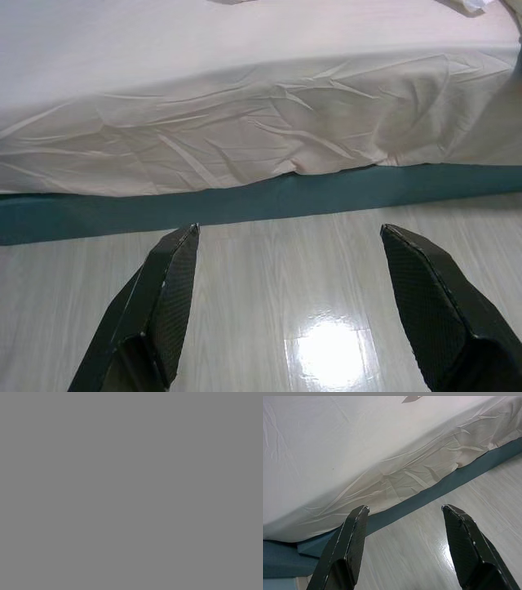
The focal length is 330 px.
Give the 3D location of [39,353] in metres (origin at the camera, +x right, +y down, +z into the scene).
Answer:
(-0.473, 0.335, 0.698)

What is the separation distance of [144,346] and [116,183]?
582 millimetres

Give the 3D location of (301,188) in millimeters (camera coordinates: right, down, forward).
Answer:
(79, -10, 701)

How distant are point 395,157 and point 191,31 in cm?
42.6

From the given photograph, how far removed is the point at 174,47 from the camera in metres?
0.492

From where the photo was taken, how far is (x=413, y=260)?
89 millimetres

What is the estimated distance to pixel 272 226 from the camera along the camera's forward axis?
826mm

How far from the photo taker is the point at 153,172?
0.577 metres

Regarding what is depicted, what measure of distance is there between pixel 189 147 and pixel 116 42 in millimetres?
196

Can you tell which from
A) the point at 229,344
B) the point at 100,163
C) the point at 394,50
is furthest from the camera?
the point at 229,344

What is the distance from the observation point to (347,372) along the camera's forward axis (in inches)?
26.44

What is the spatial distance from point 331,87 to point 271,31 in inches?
4.84

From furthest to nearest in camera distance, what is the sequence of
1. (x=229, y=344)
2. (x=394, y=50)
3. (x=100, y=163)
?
(x=229, y=344)
(x=100, y=163)
(x=394, y=50)

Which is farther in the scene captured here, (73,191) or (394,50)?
(73,191)

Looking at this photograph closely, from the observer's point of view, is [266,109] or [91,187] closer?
[266,109]

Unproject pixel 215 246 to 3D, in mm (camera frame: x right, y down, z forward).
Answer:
(-115, 126, 801)

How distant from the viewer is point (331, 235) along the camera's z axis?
81.7cm

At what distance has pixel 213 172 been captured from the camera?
58.9cm

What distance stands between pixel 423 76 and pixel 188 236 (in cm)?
49.1

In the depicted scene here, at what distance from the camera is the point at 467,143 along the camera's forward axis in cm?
60.5

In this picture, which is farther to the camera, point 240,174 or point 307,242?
point 307,242

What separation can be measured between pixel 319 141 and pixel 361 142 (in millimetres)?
72

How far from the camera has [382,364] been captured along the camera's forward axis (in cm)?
67.8
